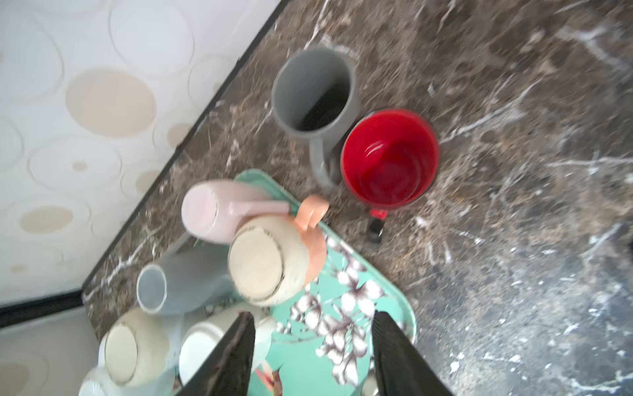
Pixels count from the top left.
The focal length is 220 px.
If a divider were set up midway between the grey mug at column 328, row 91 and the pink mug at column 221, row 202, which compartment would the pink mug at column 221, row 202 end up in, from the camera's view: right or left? Left
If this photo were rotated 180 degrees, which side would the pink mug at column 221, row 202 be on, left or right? Right
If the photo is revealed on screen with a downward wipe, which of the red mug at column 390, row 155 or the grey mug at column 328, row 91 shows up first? The grey mug
